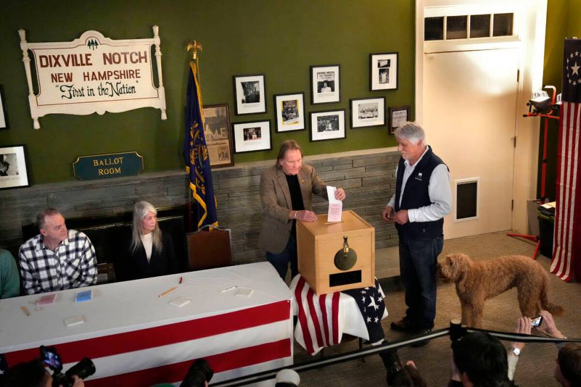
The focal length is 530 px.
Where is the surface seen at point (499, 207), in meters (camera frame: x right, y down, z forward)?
(2.27, 0.15, 5.79)

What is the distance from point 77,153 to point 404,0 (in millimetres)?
3201

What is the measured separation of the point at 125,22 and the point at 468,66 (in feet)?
10.7

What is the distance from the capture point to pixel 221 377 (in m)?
2.74

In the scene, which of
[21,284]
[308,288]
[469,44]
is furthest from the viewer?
[469,44]

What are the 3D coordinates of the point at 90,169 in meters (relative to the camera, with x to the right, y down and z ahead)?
(-1.66, -0.20, 4.43)

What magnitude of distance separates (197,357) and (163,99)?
248cm

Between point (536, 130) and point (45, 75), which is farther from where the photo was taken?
point (536, 130)

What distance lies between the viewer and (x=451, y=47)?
5.21 meters

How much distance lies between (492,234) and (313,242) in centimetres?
350

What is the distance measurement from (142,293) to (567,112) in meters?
3.76

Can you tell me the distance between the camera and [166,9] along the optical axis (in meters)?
4.35

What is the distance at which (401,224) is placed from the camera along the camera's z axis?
139 inches

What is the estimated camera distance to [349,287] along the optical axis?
3.06m

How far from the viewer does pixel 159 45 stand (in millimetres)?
4391

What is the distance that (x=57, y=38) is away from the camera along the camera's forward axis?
417 cm

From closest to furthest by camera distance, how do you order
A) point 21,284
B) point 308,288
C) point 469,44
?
point 308,288 < point 21,284 < point 469,44

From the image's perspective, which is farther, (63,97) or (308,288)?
(63,97)

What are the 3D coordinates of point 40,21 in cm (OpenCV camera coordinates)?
(-193, -133, 411)

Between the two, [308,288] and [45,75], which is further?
[45,75]

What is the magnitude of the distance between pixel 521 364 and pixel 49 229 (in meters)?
3.06

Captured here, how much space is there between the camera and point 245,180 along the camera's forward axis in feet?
15.6

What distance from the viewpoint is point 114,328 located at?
2568 millimetres
